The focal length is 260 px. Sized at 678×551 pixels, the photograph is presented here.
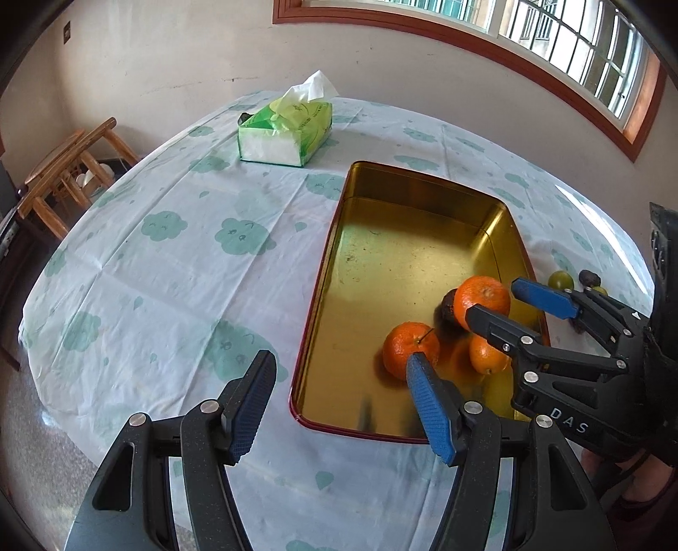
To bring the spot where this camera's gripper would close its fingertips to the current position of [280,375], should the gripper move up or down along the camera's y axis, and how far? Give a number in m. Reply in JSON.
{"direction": "down", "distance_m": 0.026}

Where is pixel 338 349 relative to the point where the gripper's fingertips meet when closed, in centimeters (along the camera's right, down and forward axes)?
(-0.1, 0.9, 5.2)

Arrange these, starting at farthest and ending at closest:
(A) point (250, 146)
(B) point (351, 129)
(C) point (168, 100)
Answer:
(C) point (168, 100), (B) point (351, 129), (A) point (250, 146)

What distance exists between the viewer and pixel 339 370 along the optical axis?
17.4 centimetres

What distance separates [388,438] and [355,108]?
1.878 ft

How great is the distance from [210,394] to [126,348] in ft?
0.300

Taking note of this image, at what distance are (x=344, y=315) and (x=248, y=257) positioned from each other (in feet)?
0.328

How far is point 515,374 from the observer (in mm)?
99

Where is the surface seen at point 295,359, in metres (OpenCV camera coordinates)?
(-0.031, 0.050, 0.176)

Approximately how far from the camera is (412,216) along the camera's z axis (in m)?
0.268

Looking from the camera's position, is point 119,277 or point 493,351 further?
point 119,277

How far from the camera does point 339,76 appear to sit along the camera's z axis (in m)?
0.701

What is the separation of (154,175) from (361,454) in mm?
421

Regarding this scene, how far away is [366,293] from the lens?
0.211 meters

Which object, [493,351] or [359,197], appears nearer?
[493,351]

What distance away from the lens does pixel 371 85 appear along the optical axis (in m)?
0.704

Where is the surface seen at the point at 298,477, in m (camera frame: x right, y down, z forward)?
(-0.026, 0.121, 0.132)

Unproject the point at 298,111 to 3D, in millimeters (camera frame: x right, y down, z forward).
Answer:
(-55, -232, 284)

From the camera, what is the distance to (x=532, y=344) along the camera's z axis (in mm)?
103

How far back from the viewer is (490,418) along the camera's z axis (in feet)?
0.216

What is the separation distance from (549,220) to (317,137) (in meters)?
0.394

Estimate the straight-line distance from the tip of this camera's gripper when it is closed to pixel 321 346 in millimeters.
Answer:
54

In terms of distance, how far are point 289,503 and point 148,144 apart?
1770 millimetres

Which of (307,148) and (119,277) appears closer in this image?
(119,277)

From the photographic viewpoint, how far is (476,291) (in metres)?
0.166

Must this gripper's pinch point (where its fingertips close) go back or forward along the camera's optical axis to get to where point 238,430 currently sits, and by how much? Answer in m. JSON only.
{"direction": "back", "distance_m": 0.062}

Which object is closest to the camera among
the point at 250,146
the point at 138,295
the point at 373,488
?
the point at 373,488
